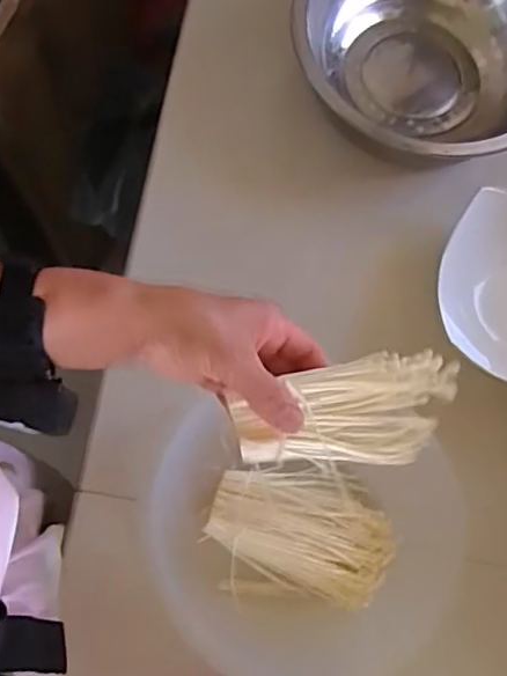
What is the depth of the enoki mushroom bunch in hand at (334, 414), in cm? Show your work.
Edges: (227, 409), (455, 395)
Real span: about 14.7 cm
Apparent span = sqrt((455 - 227)^2 + (409 - 395)^2) = 228 px
Focal length: about 660 px
Distance = focal length * real span / apparent span = 660 * 14.7 / 228 = 42.6 cm
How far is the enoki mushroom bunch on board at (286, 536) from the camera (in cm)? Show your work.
Edges: (203, 536), (393, 536)
Real span: about 15.7 cm
Apparent span = 393 - 203 = 190 px
Distance = focal length * real span / apparent span = 660 * 15.7 / 190 = 54.5 cm
